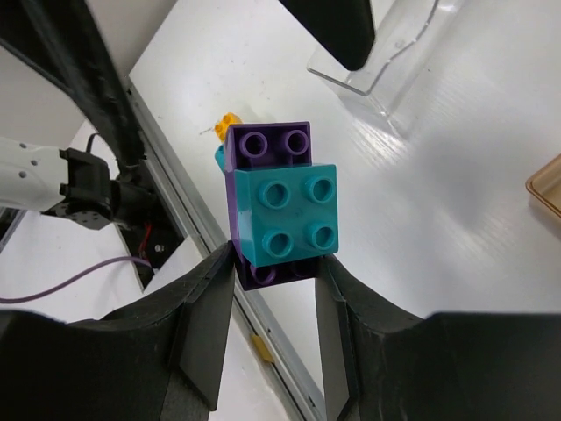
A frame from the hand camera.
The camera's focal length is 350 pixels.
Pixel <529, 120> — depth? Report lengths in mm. 289
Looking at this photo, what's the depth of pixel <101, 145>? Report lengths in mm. 640
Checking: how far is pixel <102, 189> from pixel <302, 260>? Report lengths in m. 0.394
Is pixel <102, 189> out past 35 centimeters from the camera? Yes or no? Yes.
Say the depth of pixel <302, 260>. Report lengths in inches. 5.2
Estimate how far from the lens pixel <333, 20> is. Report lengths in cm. 10.8
